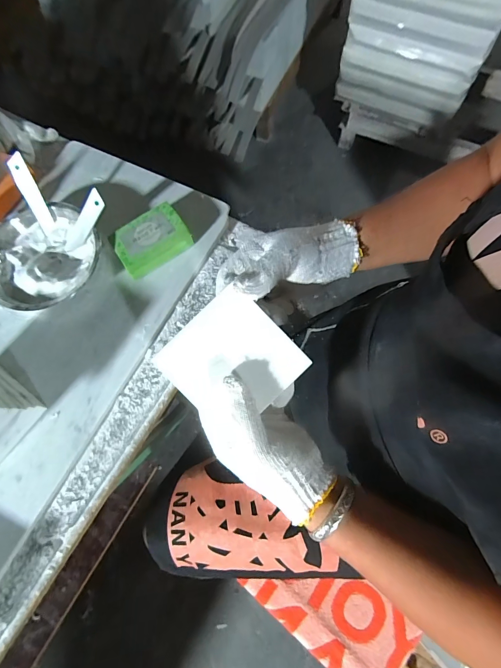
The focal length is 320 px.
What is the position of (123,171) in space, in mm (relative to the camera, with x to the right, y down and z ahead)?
(-188, -233, 488)

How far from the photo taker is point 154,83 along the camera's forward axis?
132.9 cm

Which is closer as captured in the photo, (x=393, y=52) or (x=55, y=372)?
(x=55, y=372)

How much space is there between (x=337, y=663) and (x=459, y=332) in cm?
49.5

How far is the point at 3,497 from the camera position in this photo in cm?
32.4

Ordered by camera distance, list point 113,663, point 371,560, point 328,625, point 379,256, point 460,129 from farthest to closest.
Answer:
point 460,129 → point 113,663 → point 328,625 → point 379,256 → point 371,560

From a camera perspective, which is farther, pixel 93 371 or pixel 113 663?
pixel 113 663

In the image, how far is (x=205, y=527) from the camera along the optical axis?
0.384m

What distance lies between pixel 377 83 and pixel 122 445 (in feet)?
5.248

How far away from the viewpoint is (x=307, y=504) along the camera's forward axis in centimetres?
24.5

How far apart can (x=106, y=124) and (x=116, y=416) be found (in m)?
1.479

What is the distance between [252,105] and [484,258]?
5.025ft

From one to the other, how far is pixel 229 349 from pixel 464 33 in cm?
143.5

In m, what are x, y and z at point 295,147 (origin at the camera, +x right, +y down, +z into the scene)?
(0.223, -0.916, 1.713)

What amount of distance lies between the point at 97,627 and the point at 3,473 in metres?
0.973

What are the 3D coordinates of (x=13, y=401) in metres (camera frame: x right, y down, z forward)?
(-0.255, 0.075, 0.325)

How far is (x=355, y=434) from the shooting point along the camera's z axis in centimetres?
34.3

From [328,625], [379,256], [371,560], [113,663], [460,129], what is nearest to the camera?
[371,560]

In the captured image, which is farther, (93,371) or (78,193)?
(78,193)

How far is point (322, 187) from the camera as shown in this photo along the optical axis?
5.247 ft

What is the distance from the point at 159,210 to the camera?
42.4cm

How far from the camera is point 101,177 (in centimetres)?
48.6

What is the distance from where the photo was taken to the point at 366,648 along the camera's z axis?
39.7cm
